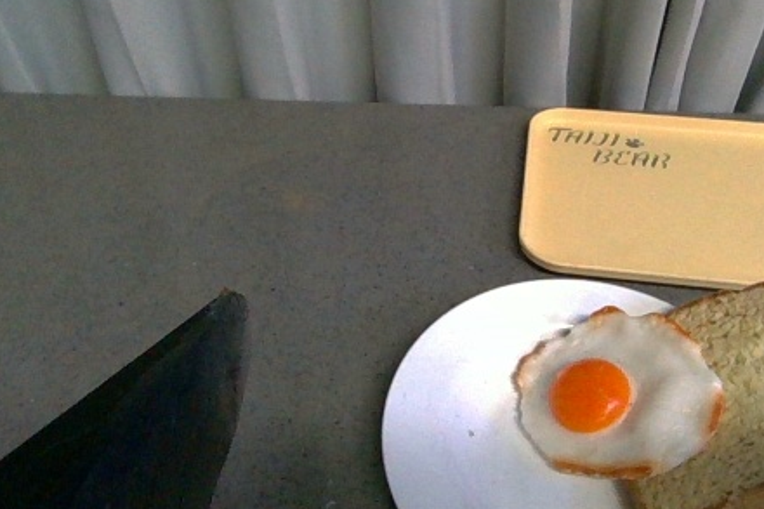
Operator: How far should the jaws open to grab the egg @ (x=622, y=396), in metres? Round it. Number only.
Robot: 0.10
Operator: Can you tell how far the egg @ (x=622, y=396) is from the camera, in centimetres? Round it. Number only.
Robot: 33
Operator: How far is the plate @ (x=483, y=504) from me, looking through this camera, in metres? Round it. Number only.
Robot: 0.33
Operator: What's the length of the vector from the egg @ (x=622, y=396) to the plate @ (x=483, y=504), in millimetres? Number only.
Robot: 83
